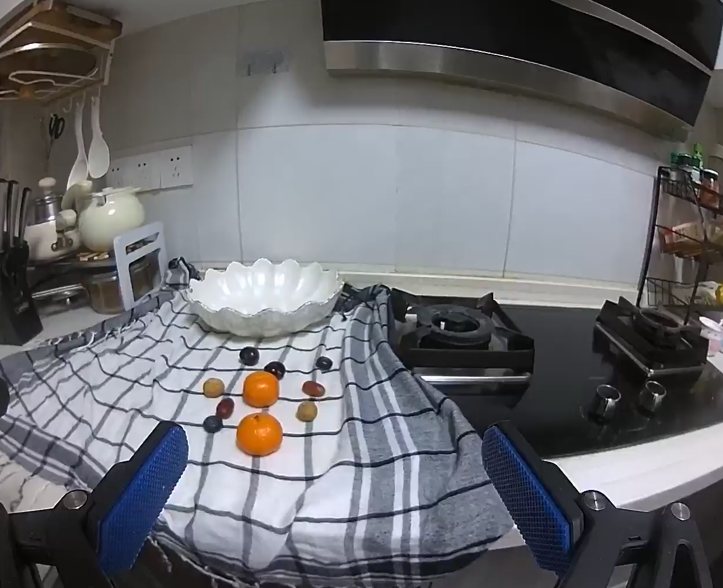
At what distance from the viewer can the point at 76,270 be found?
587 mm

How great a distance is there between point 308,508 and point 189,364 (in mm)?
304

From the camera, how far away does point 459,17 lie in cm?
46.7

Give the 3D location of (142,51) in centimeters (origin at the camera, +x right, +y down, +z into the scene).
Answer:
(-49.5, -58.4, 58.4)

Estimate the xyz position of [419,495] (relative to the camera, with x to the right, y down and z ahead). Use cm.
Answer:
(5.5, 17.8, 28.2)

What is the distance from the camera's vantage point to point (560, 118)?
2.115 ft

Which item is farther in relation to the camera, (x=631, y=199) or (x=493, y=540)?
(x=631, y=199)

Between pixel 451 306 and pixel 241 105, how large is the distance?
22.75 inches

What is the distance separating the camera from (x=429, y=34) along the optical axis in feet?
1.619

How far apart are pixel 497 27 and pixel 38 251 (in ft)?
3.343

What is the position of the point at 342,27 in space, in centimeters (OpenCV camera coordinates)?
(-2.3, -45.6, 49.0)

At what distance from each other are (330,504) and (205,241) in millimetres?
660

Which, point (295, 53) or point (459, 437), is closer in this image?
point (459, 437)

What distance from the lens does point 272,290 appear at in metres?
0.719

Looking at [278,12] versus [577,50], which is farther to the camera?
[278,12]

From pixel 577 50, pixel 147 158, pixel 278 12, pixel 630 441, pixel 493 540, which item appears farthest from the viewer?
pixel 147 158

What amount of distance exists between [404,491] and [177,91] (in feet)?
2.768

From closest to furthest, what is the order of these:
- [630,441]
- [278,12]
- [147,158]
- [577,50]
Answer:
1. [630,441]
2. [577,50]
3. [278,12]
4. [147,158]

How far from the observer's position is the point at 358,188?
2.347ft

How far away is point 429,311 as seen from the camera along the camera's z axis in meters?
0.564

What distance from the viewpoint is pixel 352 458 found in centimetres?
31.1

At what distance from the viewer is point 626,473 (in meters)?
0.282

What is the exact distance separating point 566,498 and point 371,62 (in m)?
0.657
